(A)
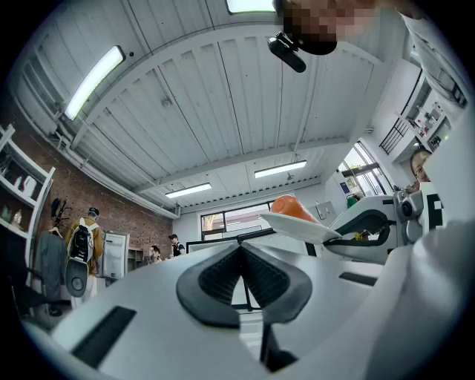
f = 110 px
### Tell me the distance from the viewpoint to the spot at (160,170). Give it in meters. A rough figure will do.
Roughly 2.2m from the viewpoint.

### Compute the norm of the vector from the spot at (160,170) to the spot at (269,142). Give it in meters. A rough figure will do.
Close to 2.4m.

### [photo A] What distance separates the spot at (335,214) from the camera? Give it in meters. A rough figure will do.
Roughly 2.7m.

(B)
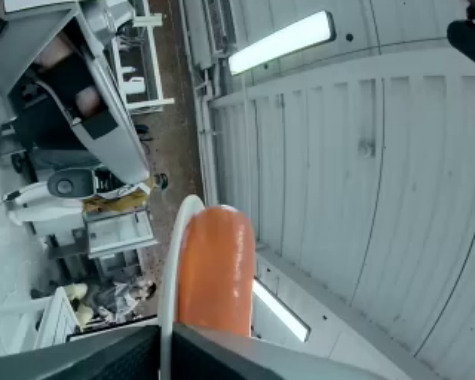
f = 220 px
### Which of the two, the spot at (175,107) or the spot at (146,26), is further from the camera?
The spot at (175,107) is further.

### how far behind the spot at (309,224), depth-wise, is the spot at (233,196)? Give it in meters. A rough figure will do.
By about 1.2m.

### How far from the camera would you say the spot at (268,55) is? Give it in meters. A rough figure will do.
Maybe 1.8m.

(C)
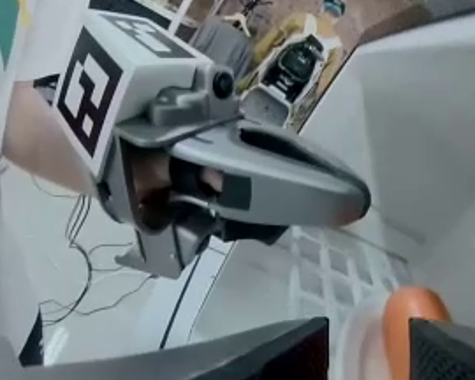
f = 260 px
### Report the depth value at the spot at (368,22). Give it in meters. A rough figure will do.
Approximately 2.1m.

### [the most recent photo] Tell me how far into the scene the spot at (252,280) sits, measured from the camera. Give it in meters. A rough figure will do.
I'd estimate 0.3m.

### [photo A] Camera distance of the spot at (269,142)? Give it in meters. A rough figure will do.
2.1m from the camera.

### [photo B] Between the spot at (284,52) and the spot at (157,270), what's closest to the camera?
The spot at (284,52).

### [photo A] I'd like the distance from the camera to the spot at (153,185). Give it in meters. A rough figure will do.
It's about 2.4m away.

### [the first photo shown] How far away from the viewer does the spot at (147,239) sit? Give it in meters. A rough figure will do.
Approximately 2.6m.

